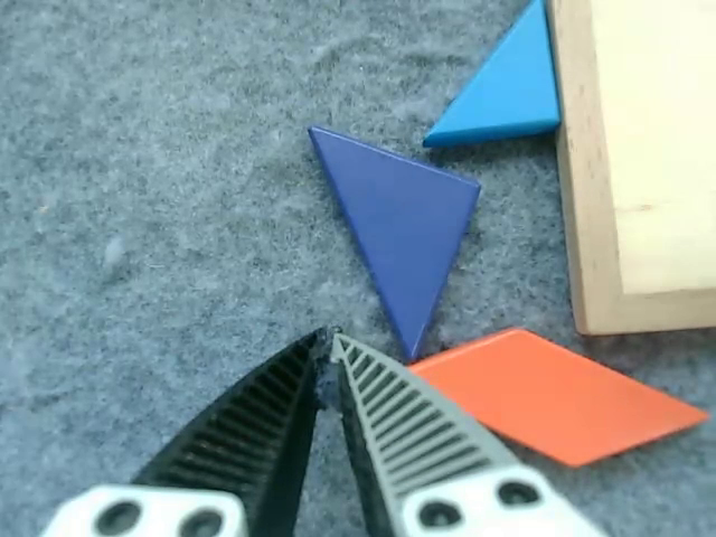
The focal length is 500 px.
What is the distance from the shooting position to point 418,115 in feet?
0.451

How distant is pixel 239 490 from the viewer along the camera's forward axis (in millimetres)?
79

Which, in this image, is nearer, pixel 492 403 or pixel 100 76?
pixel 492 403

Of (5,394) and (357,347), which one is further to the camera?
(5,394)

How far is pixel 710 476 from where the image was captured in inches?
4.93

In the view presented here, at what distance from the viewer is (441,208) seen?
126 mm

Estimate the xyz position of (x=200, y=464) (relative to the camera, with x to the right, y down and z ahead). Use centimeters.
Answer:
(-2.6, 3.2, 8.4)

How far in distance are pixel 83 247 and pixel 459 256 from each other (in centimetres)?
10.5

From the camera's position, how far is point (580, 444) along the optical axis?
0.388 ft

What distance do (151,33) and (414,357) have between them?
117 millimetres

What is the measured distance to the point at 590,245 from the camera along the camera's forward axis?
123 mm

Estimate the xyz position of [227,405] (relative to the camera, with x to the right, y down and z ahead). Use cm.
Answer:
(-2.5, 2.6, 9.7)

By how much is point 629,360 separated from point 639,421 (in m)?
0.017

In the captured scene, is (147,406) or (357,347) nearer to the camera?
(357,347)

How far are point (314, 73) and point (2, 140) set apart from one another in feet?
0.306

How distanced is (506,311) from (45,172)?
0.135m

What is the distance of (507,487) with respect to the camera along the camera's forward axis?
0.075m

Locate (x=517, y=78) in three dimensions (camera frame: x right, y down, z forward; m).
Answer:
(0.040, -0.048, 0.127)

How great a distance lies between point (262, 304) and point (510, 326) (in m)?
0.066

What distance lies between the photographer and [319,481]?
0.439 feet

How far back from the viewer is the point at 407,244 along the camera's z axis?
0.126 meters
